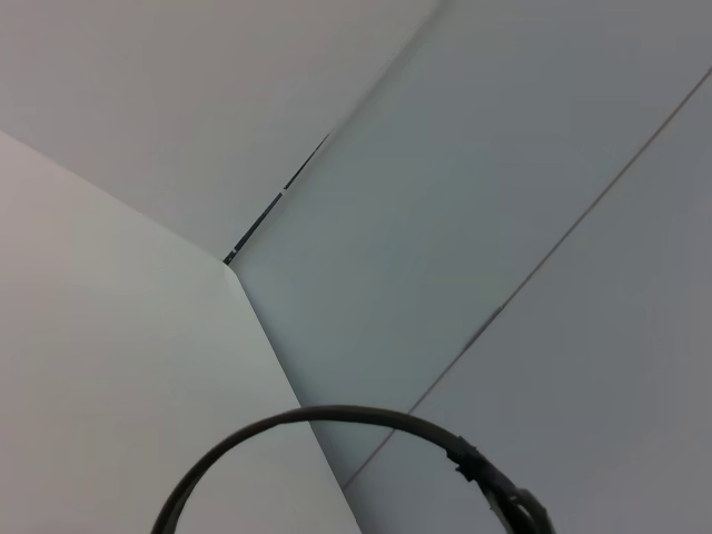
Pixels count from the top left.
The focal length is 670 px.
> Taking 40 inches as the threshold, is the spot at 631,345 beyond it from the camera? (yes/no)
No.
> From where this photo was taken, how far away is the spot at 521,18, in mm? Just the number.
679
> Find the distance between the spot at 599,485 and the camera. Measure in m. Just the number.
0.430
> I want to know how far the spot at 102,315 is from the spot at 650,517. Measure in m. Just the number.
0.400
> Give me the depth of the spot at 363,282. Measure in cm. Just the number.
67.4
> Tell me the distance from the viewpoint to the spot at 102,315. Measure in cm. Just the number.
51.6
